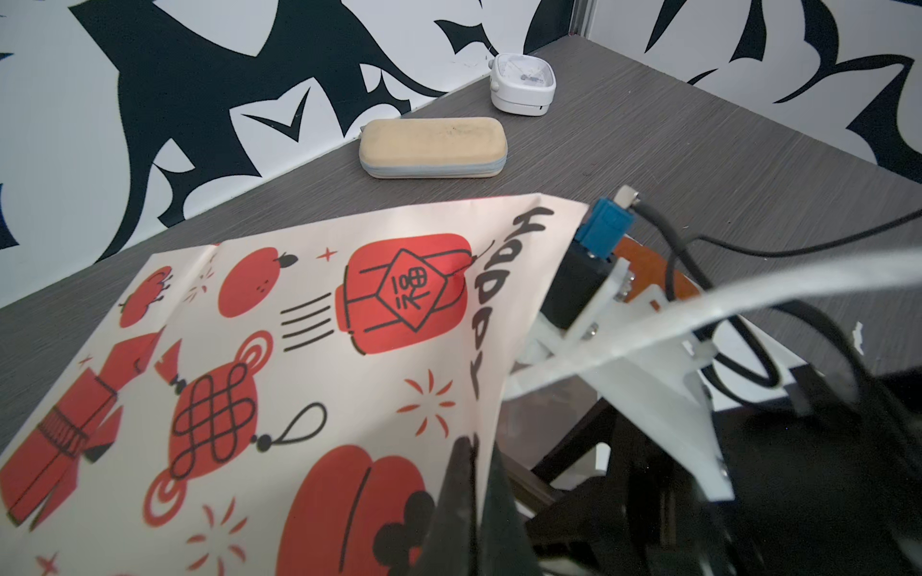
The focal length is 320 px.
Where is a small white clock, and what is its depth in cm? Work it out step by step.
Pixel: (523, 82)
Edge pixels: (490, 81), (555, 88)
Apparent size = √((555 − 490)² + (88 − 81)²) = 65 px
Real size ≈ 9.0 cm
Distance from the camera = focal length × real size ÷ apparent size = 320 × 9.0 ÷ 65 = 44.3 cm
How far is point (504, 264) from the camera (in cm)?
11.2
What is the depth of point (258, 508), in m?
0.12
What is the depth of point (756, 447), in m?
0.10
